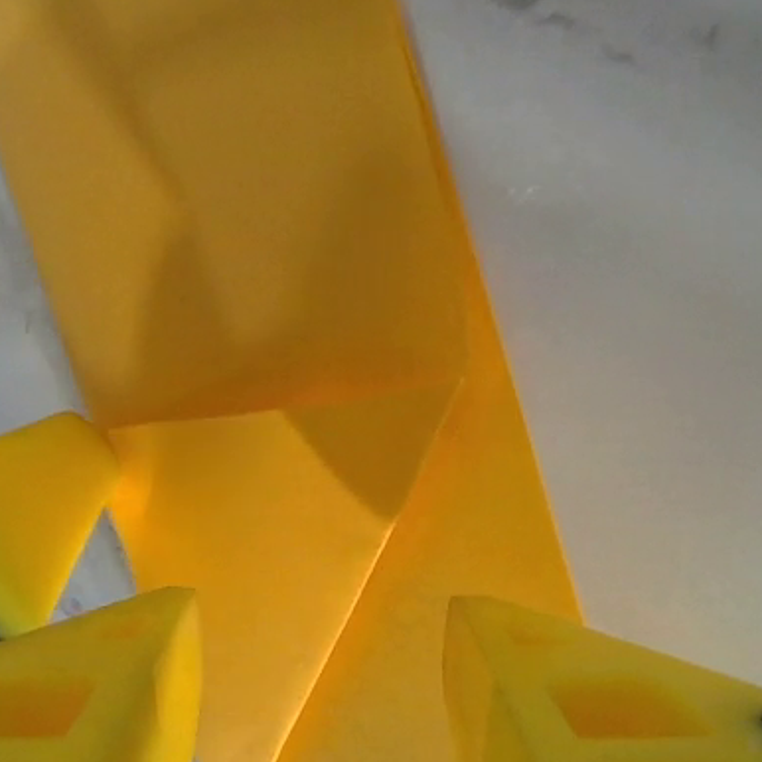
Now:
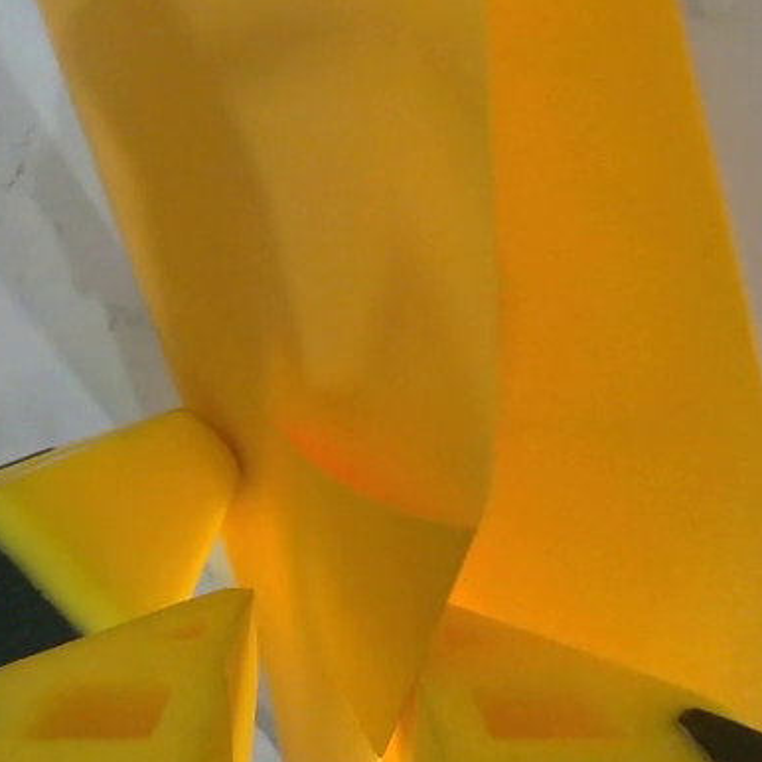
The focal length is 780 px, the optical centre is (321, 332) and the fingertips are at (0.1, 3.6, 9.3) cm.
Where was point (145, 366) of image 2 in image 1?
[56, 361]
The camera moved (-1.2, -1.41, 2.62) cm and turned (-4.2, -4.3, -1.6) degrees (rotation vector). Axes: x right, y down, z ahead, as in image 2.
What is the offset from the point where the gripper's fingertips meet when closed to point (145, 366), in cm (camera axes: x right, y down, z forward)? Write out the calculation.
Same point in image 1: (56, 361)
Lens distortion: small
Corrected for the turn = (56, 361) rotated by (4.2, 4.3, 1.6) degrees = (120, 297)
Disparity in y = 297 - 366 = -69 px
Pixels from centre = 297 - 332 = -35 px
Depth = (focal length · move down - pixels from centre · move ahead) / disparity = (780 · (-1.41) - (-35) · 2.62) / (-69) = (-1099.8 - (-91.7)) / (-69) = -1008.1 / (-69) = 14.6 cm
Right of the camera = (x - centre x) · depth / focal length = (145 - 321) · 14.6 / 780 = -3.3 cm
Down from the camera = (y - centre y) · depth / focal length = (366 - 332) · 14.6 / 780 = 0.6 cm
Offset = (right, down, depth) - fingertips = (-3.3, 0.6, 14.6) - (0.1, 3.6, 9.3) = (-3.4, -3.0, 5.3) cm
Between the fingers? no
